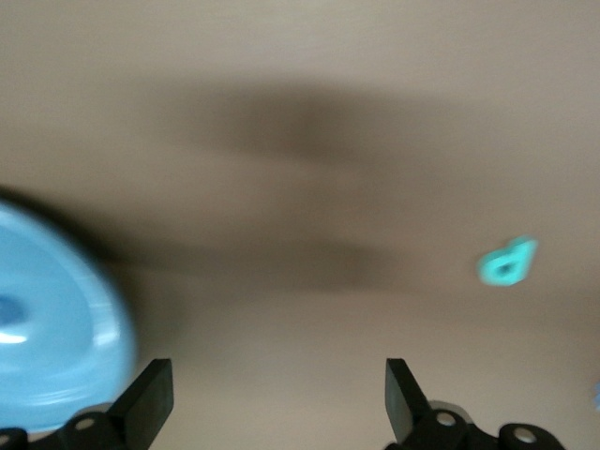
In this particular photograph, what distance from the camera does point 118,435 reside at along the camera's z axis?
0.336 ft

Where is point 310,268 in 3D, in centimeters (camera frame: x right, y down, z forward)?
(0.5, 2.6, 24.0)

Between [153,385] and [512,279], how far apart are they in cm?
21.9

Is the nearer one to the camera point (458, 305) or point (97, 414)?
point (97, 414)

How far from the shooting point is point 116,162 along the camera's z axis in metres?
0.209

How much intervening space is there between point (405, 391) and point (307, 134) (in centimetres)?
13.7

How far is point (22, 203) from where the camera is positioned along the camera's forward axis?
219 millimetres

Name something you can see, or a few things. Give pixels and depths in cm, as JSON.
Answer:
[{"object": "round medium-blue plate", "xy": [56, 328], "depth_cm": 25.5}]

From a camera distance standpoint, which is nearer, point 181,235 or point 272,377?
point 181,235

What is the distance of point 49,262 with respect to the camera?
9.15 inches

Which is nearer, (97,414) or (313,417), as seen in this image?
(97,414)

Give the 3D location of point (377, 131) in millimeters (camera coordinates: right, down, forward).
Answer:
(41, -54, 201)

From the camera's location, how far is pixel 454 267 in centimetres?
24.0

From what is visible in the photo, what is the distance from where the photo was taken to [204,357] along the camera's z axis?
0.903 feet

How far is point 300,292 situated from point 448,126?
13.8 centimetres

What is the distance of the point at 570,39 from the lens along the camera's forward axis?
7.12 inches

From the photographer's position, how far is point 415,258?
0.236 m

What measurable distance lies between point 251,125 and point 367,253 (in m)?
0.107
